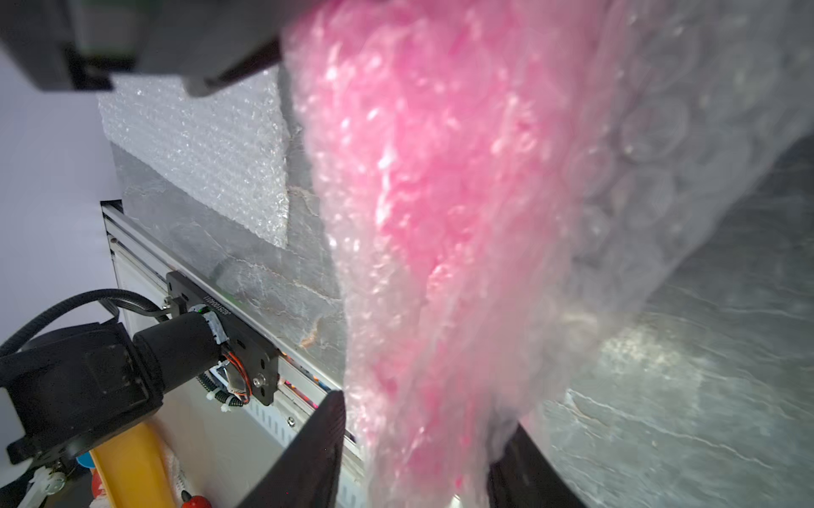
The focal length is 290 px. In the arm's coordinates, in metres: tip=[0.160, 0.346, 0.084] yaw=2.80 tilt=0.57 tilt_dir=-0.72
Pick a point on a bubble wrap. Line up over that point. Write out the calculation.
Bubble wrap: pixel (213, 142)
Where the gripper would land: (478, 315)
Error right in the image ≈ -0.226 m
Error up in the image ≈ 0.089 m
Image right, in the arm's axes = (cos(yaw), sin(yaw)) = (cos(2.80), sin(2.80)) = (-0.942, 0.335)
Image up, in the arm's axes = (-sin(yaw), cos(yaw)) = (-0.335, -0.942)
Move = error right × image right + error up × image up = -0.226 × (-0.942, 0.335) + 0.089 × (-0.335, -0.942) = (0.183, -0.160) m
Target = tip + move = (0.160, 0.346) + (0.183, -0.160) = (0.343, 0.186) m
Distance to move = √(0.183² + (-0.160)²) = 0.243 m
Already lined up (within 0.02 m)? 0.243 ≥ 0.02, so no
